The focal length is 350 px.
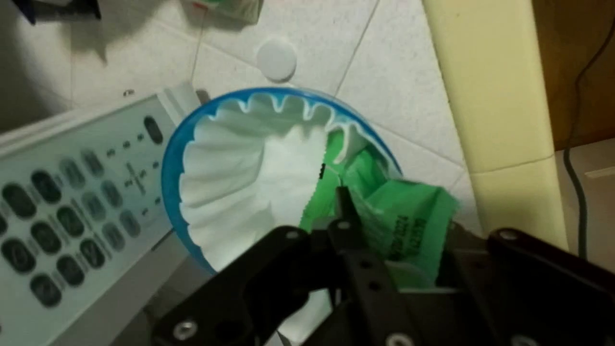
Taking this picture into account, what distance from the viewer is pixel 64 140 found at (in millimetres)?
163

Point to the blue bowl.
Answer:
(171,187)

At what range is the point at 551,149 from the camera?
230mm

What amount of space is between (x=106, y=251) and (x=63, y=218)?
0.03 metres

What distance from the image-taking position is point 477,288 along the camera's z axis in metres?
0.09

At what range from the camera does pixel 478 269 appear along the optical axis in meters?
0.10

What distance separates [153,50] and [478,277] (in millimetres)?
275

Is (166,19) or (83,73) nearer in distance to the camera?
(166,19)

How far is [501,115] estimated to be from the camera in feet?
0.74

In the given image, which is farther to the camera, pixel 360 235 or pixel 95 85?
pixel 95 85

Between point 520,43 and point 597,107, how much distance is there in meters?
1.02

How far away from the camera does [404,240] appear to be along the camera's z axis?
0.415 ft

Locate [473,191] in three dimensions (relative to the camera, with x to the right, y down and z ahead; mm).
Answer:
(120, 13, 259)

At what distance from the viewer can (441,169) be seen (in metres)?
0.26

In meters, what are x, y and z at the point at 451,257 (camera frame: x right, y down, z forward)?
(0.041, 0.024, 0.102)

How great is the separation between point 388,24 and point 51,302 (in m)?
0.23

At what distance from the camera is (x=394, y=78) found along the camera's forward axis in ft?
0.78

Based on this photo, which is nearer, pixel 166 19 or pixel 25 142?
pixel 25 142
